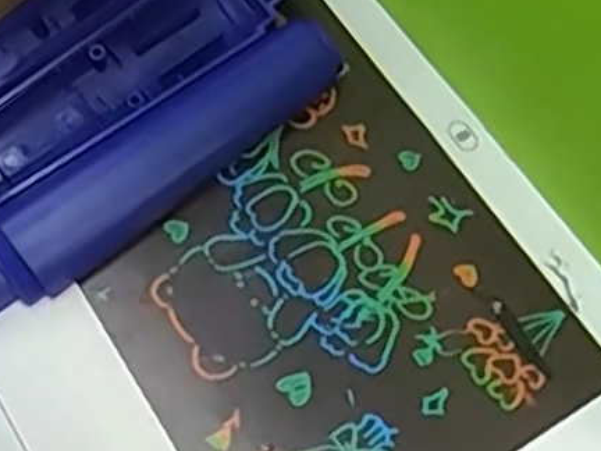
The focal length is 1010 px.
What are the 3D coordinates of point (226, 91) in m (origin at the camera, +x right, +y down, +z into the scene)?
(-0.028, -0.051, 0.382)

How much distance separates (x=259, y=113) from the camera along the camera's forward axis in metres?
0.384

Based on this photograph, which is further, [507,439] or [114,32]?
[114,32]

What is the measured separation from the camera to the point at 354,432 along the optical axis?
34.9 centimetres

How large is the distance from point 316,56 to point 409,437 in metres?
0.148

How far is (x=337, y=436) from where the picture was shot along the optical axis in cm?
34.9

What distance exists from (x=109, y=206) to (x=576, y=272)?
0.172m

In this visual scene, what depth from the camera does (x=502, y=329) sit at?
14.37 inches

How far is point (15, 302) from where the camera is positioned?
359 millimetres

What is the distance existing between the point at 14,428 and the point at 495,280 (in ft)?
0.585

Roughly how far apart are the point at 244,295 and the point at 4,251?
0.088m

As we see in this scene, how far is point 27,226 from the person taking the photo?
1.178ft

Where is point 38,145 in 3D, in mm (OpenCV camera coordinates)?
(-101, -31, 383)

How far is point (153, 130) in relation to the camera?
37.4cm

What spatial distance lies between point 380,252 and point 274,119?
66 millimetres

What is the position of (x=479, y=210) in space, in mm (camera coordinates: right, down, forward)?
(67, -5, 382)

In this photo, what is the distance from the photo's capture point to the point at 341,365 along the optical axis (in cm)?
36.0

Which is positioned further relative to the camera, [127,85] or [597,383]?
[127,85]

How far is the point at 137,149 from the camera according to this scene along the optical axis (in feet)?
1.219

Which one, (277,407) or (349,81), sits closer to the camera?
(277,407)

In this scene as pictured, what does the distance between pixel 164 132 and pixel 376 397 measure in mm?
123
